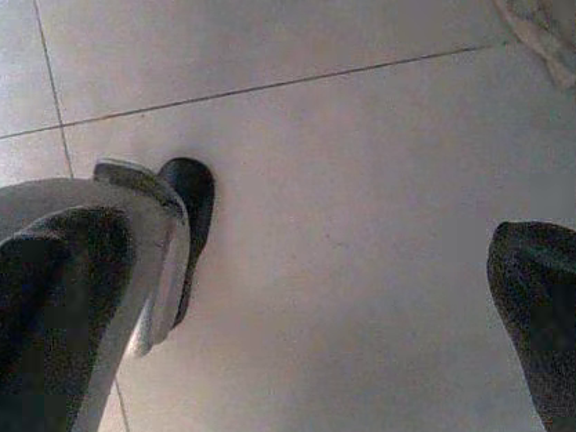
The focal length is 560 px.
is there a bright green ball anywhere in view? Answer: no, none in view
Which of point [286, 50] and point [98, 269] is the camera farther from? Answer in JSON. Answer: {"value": "point [286, 50]"}
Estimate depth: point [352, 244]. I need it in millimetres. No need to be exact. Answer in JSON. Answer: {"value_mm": 643}
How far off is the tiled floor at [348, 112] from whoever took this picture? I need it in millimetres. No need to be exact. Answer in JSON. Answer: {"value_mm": 620}
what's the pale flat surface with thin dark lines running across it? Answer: a tiled floor
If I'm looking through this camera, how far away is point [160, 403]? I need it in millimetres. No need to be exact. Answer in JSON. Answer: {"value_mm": 650}
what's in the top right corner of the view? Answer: a crumpled, beige cloth-like thing
